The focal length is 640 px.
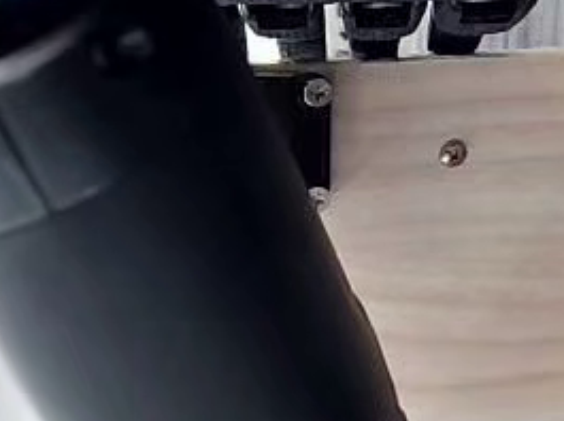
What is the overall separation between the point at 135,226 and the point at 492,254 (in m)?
0.208

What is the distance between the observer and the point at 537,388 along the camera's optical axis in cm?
25.7

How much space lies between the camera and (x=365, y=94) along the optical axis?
22.8 centimetres

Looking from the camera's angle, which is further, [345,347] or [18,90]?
[345,347]

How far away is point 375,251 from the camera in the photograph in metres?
0.239

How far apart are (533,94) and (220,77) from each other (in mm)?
200

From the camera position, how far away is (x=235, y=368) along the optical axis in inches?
2.46

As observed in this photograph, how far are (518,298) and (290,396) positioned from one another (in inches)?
7.87

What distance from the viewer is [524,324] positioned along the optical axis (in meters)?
0.248

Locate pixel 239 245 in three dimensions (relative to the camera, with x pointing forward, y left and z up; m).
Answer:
(0.063, 0.004, -0.003)

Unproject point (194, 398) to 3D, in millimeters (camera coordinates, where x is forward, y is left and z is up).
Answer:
(62, 8, -18)

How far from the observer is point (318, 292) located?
0.228ft

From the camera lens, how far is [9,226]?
5.4 centimetres

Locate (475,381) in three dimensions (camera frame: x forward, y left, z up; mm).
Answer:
(250, -74, -64)

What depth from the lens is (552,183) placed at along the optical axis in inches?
9.43

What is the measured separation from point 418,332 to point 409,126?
7.7 cm

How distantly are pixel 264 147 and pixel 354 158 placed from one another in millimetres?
168

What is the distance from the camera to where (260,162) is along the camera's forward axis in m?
0.066
